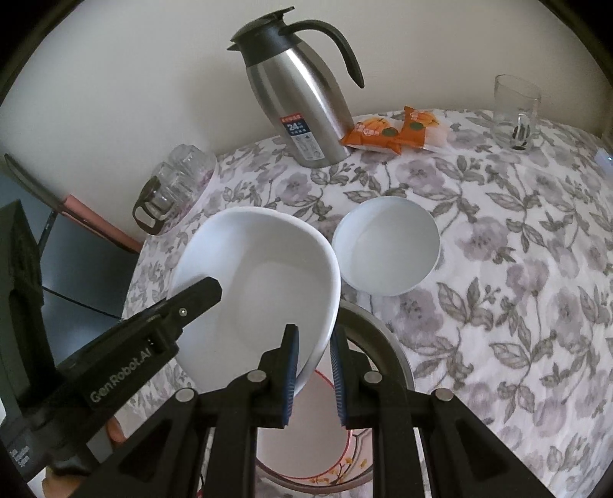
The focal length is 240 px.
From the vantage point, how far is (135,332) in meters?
0.07

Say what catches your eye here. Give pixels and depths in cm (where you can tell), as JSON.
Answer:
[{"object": "metal-rimmed plate", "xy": [387, 337], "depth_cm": 21.3}, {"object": "steel thermos jug", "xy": [303, 100], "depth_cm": 27.1}, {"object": "red-rimmed dish", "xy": [307, 433]}, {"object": "white bowl", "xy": [268, 280], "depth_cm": 17.2}, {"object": "glass cup", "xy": [515, 111]}, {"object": "glass teapot", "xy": [172, 192]}]

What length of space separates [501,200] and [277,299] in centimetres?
31.3

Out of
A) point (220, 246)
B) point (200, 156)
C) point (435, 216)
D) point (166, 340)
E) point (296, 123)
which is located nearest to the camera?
point (166, 340)

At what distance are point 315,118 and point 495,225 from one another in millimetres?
291

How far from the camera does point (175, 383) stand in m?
0.34

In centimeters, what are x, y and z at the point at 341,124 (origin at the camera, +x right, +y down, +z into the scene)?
(4.8, -23.1, 32.1)

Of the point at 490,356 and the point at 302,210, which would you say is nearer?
the point at 490,356

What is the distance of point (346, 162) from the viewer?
36.6 centimetres

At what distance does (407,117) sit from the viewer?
30.2 cm

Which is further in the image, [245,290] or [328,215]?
[328,215]

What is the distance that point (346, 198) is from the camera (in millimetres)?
337

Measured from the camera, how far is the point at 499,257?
0.21 metres

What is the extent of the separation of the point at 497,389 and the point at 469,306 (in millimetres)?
102

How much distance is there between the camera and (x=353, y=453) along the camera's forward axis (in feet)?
0.61

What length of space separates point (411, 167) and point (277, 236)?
27.5 cm

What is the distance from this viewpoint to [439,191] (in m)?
0.28

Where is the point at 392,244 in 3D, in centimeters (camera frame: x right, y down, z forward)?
(9.5, -3.0, 26.4)
